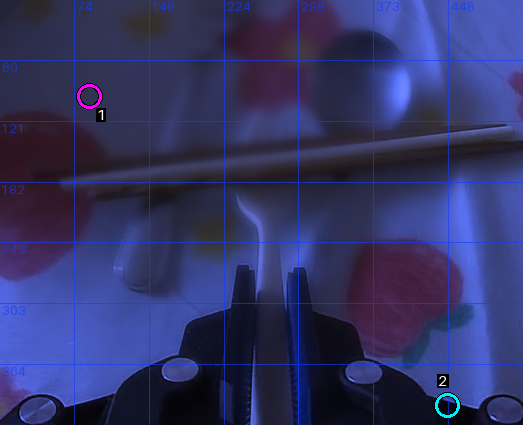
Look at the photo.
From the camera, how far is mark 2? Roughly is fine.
8 centimetres

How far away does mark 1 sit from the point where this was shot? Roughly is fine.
20 centimetres

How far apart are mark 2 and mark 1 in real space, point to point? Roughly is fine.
19 centimetres

